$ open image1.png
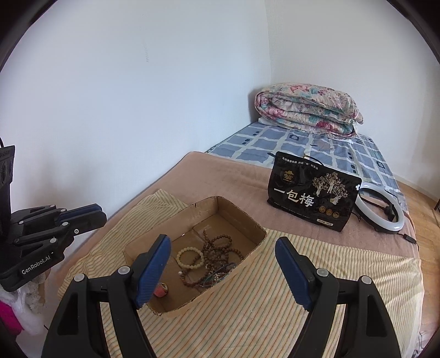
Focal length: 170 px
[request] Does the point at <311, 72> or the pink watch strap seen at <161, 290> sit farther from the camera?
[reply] I'd go with the point at <311, 72>.
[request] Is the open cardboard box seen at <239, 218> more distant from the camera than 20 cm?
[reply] Yep
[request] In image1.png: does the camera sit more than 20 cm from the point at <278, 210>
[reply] Yep
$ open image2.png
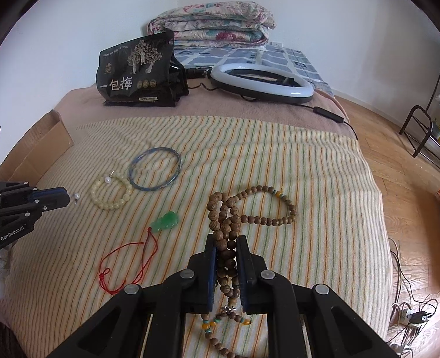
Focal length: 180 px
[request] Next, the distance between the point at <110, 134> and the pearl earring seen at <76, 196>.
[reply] Roughly 13.0 cm in a straight line.
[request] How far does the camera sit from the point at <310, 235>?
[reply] 15.7 cm or so.
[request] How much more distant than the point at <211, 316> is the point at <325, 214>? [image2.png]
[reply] 5.7 cm, approximately.
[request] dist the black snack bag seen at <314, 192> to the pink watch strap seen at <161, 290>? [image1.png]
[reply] Looks like 40.6 cm.
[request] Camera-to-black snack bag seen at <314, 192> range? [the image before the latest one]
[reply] I'd say 37.9 cm.
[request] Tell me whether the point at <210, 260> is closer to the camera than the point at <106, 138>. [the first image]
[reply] Yep
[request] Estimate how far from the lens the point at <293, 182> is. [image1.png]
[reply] Close to 40.2 cm.
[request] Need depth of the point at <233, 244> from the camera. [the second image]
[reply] 10.9 cm or so.
